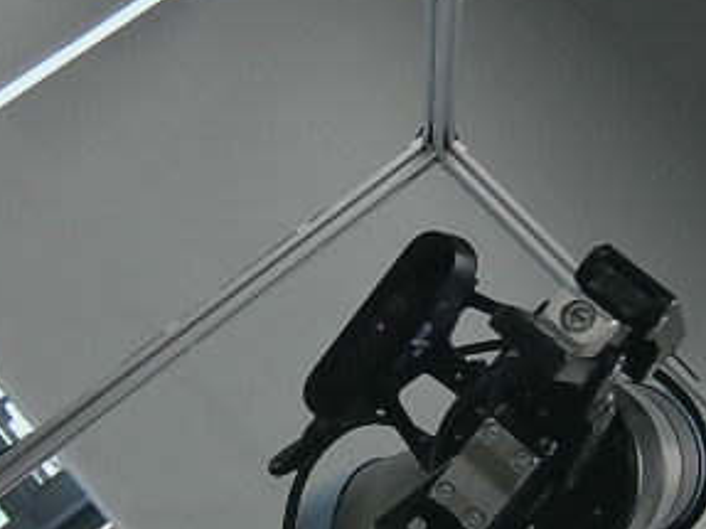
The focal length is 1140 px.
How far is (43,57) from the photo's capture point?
2.981 metres

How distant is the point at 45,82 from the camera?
2992 mm

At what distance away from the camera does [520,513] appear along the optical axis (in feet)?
1.107

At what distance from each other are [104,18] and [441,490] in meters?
2.866

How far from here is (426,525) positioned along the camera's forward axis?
1.155 ft

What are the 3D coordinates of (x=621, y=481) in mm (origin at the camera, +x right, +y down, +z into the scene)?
(91, 73, 377)

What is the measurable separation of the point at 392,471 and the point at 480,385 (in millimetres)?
98

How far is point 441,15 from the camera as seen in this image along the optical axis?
127.6 cm

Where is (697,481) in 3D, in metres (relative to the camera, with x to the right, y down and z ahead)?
(0.142, 0.089, 0.457)

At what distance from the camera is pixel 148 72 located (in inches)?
118.13

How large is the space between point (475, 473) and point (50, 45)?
2.803 m

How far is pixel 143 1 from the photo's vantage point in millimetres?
3076

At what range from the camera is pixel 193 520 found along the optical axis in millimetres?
2565

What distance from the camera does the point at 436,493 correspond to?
1.122 feet

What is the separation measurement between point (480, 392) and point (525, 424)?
8.1cm

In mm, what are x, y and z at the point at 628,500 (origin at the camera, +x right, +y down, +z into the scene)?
(93, 79, 374)
